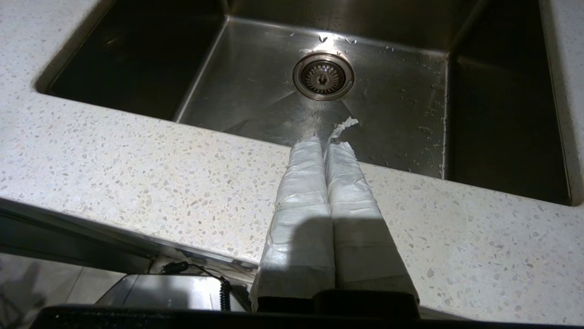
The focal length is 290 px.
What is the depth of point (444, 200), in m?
0.226
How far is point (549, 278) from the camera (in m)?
0.198
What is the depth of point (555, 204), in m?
0.224
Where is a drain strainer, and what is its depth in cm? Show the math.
Pixel: (323, 74)
Opposite edges: (293, 76), (353, 76)
Apparent span = 353 − 293 = 60 px
Physical span ≈ 11.8 cm
Distance from the camera = focal length × physical span ÷ apparent span = 290 × 11.8 ÷ 60 = 57.0 cm
